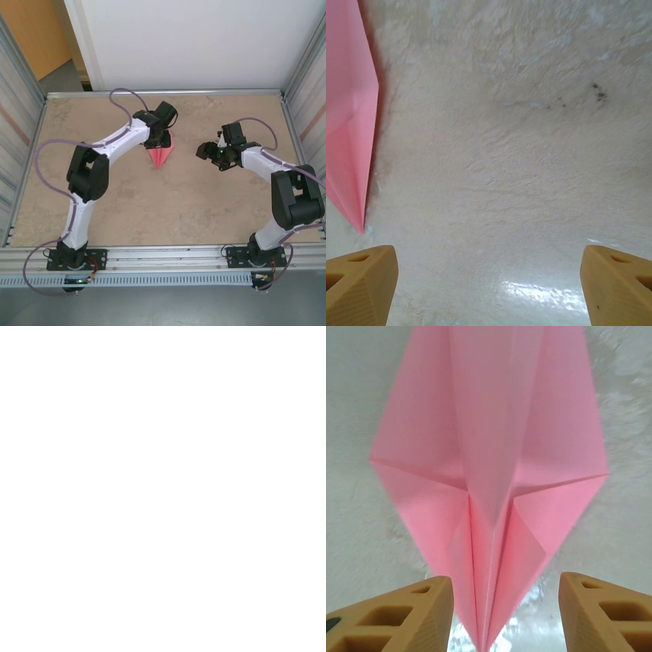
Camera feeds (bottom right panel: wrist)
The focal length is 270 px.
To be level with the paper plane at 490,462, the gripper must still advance 0.065 meters.
